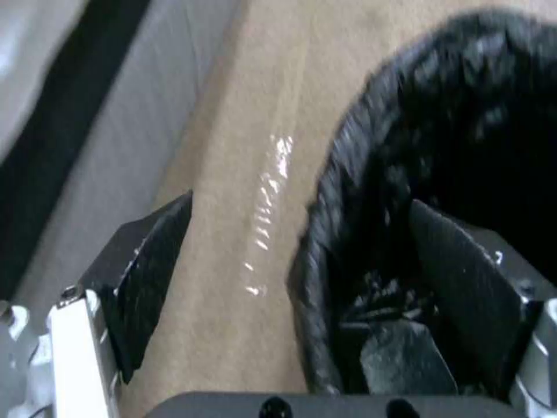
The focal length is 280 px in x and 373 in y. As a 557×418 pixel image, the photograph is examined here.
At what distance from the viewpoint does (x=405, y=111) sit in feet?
0.628

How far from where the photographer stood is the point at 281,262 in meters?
0.426

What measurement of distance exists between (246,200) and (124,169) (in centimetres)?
18.0

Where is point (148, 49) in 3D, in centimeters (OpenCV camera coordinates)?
(-16.9, -15.5, 36.7)

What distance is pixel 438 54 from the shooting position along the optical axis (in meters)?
0.183

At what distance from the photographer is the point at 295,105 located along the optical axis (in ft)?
1.737

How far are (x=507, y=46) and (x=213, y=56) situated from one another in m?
0.517

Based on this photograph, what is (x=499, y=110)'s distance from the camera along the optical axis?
19.9 centimetres

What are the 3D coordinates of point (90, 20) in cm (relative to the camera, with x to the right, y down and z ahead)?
(-17.9, -13.4, 26.6)

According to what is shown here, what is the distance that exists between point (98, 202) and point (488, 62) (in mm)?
386

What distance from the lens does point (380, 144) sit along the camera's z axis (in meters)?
0.191

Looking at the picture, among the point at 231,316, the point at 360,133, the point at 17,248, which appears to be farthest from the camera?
the point at 231,316

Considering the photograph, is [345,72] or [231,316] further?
[345,72]

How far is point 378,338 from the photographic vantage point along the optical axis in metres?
0.377

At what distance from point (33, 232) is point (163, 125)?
0.232 metres

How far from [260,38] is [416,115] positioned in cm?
47.7

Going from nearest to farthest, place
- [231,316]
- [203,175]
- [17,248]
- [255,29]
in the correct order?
1. [17,248]
2. [231,316]
3. [203,175]
4. [255,29]

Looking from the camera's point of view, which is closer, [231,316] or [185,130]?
[231,316]

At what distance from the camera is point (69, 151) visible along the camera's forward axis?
0.888ft

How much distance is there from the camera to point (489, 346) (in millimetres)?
74

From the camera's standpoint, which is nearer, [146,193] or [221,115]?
[146,193]

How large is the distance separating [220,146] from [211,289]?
0.639ft

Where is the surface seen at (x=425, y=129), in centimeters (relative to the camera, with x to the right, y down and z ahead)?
(10.8, -4.3, 20.7)
